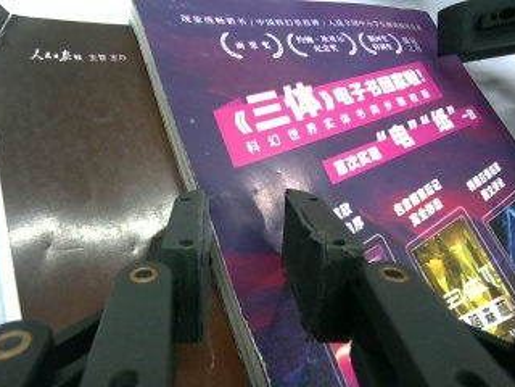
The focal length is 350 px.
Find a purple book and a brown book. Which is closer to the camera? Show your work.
Purple book: pixel (361, 162), depth ≈ 14.3 cm
Brown book: pixel (78, 170), depth ≈ 10.8 cm
Depths: 10.8 < 14.3
Answer: brown book
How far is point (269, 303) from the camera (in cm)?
10.4
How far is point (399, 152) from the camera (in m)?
0.15
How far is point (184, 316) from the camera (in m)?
0.07
